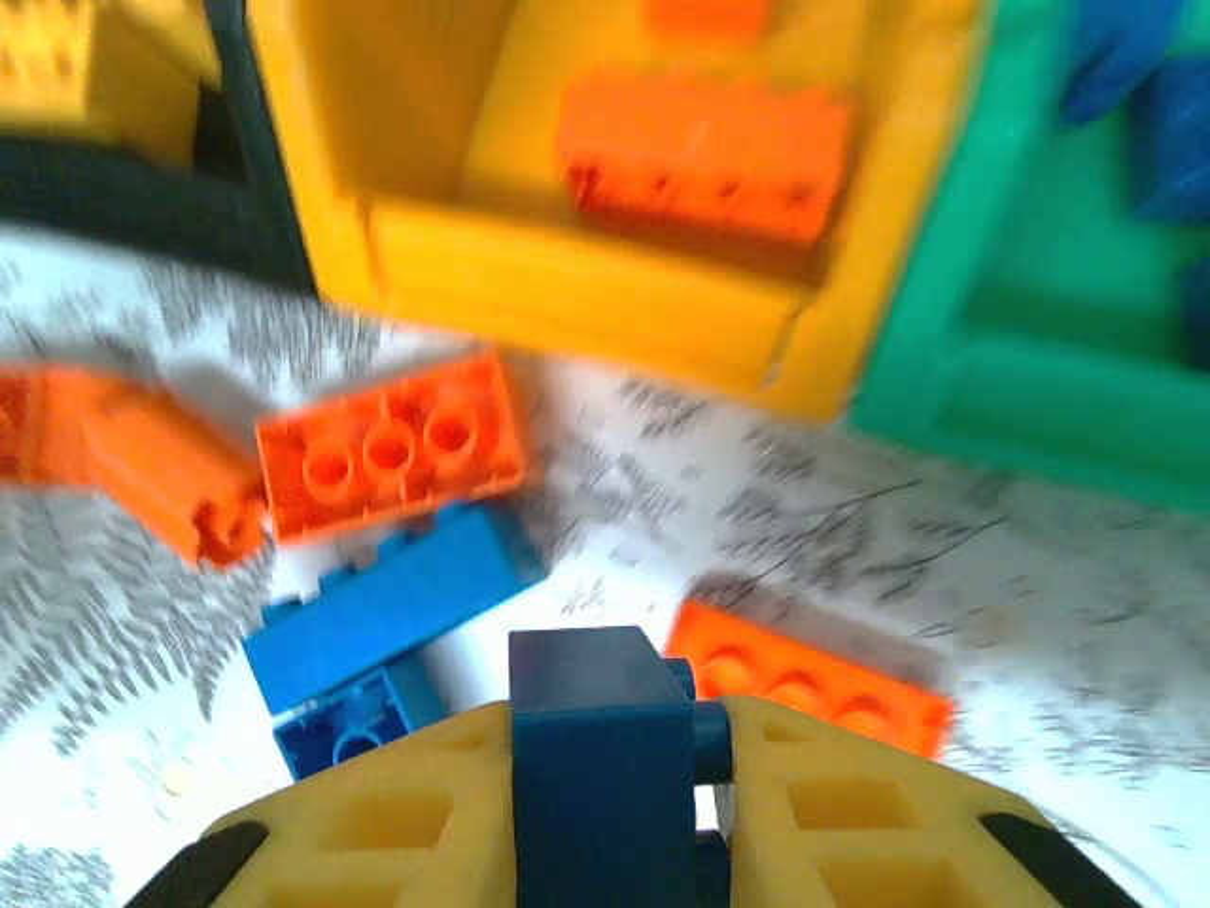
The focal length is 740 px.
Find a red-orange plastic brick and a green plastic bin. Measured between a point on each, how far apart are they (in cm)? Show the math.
Red-orange plastic brick: pixel (738, 657), depth ≈ 17.1 cm
Green plastic bin: pixel (1031, 349), depth ≈ 13.4 cm
Gap in the image plane ≈ 8.2 cm
Depth gap = 17.1 - 13.4 = 3.7 cm
Straight-line distance = sqrt(gap in the image plane^2 + depth gap^2) = sqrt(8.2^2 + 3.7^2) = 9.0 cm
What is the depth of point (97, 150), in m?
0.172
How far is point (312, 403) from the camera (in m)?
0.204
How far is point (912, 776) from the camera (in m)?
0.069
